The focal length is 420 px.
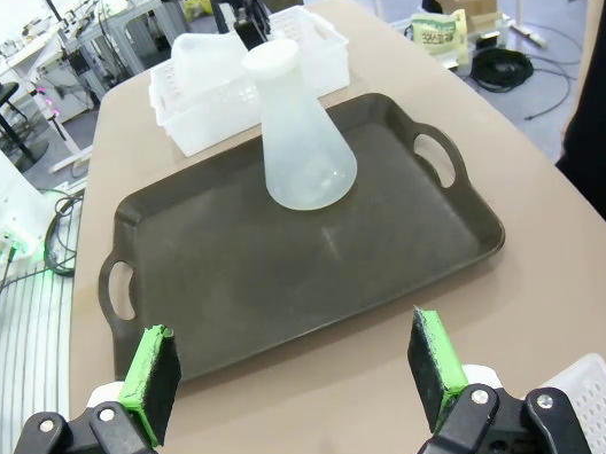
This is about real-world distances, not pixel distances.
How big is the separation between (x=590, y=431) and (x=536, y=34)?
8.179ft

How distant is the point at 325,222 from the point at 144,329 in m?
0.226

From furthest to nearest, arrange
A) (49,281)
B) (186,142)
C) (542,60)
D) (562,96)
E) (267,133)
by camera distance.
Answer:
(542,60) → (562,96) → (49,281) → (186,142) → (267,133)

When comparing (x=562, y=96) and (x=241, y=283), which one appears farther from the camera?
(x=562, y=96)

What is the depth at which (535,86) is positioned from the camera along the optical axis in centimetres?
179.6

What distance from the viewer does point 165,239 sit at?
0.492 metres

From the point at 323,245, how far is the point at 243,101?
253 mm

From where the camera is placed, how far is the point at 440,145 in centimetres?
45.7

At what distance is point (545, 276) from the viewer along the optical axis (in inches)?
13.25

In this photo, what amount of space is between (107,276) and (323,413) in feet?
0.932

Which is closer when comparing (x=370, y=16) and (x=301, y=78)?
(x=301, y=78)

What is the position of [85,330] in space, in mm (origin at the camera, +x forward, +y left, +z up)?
(438, 257, -123)

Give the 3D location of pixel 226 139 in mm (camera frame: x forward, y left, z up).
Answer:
(588, 110, 127)

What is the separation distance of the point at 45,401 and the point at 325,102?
0.649 metres

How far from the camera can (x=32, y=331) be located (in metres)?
0.650

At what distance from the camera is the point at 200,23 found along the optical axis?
321.1cm

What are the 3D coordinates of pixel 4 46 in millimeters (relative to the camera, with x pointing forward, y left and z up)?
(1899, 1802, 1114)

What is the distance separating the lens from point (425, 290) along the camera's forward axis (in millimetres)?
365

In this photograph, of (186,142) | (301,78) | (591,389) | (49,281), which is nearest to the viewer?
(591,389)

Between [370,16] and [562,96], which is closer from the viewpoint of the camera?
[370,16]

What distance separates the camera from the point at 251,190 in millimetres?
501

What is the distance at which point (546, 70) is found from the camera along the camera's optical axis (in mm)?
1853

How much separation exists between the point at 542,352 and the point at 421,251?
148mm
